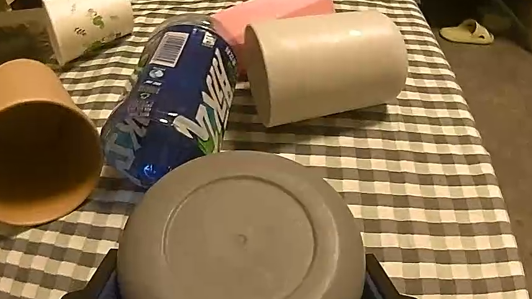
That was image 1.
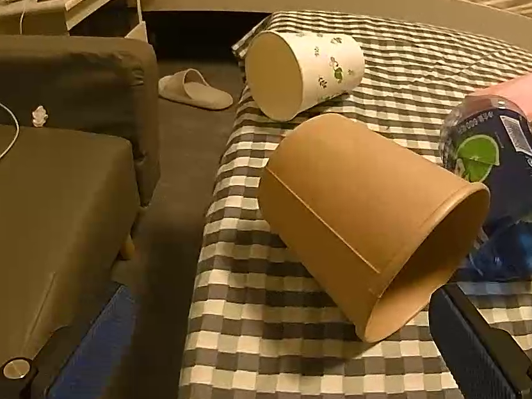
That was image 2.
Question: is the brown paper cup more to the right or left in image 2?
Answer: right

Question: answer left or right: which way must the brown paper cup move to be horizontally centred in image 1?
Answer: right

